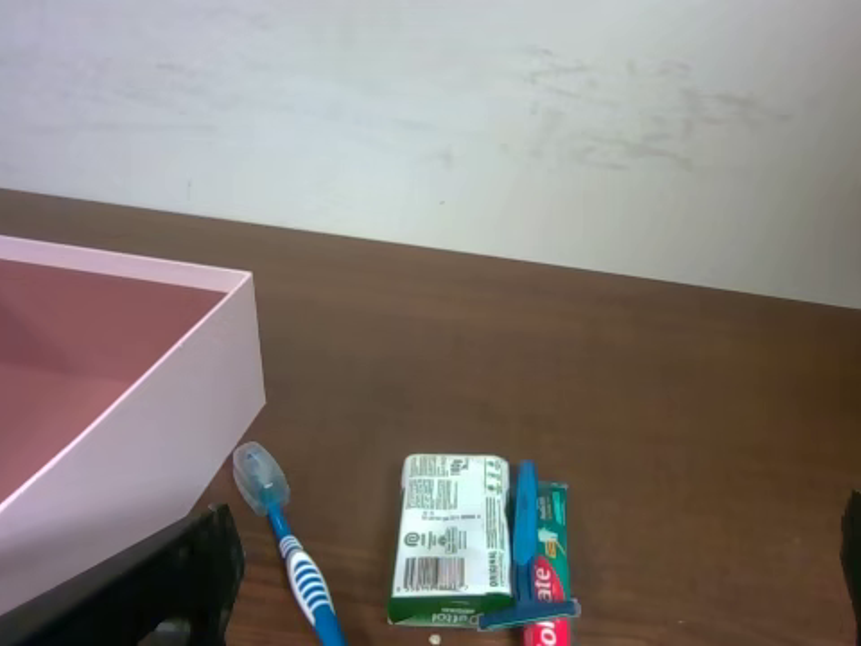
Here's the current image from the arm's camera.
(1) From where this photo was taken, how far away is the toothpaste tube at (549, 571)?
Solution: 10.2 inches.
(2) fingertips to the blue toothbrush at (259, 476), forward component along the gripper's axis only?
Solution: 6.2 inches.
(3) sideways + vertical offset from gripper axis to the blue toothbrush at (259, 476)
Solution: Left by 5.1 inches and down by 4.7 inches.
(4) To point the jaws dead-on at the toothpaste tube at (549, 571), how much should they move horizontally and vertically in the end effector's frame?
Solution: Right by 0.5 inches and down by 5.4 inches.
